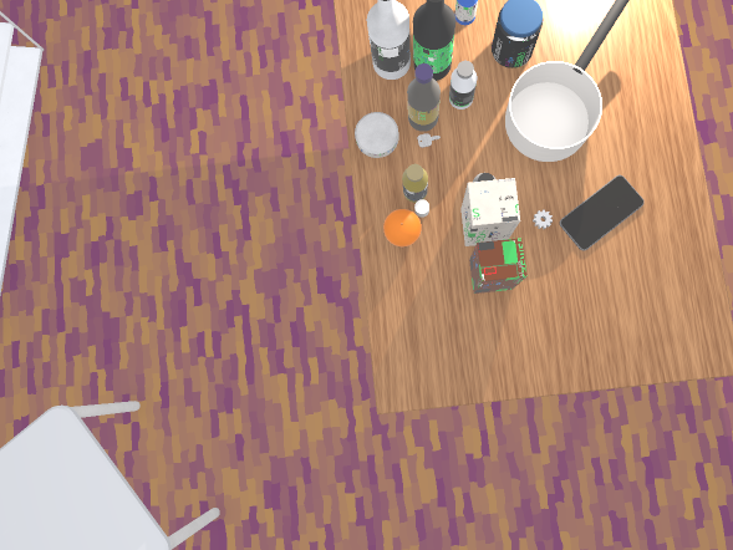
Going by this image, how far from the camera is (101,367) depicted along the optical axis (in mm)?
2252

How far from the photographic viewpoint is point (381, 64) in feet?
4.765

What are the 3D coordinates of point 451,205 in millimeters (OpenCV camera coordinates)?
(165, -134, 1479)

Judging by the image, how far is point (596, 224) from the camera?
4.747ft

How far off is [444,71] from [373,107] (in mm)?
157

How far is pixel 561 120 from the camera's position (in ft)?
4.861

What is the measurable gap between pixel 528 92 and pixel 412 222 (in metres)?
0.359

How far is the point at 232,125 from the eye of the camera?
2321 mm

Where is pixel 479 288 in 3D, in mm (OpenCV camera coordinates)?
(202, 23, 1358)

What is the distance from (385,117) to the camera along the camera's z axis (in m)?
1.474

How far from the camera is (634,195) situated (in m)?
1.449

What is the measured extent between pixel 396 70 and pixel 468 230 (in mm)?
364

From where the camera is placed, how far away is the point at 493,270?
4.129ft

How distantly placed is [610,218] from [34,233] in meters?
1.705

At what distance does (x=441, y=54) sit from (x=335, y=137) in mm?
933

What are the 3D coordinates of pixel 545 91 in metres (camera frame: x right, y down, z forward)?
(0.354, -0.362, 1.491)

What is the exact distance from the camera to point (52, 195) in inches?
91.72
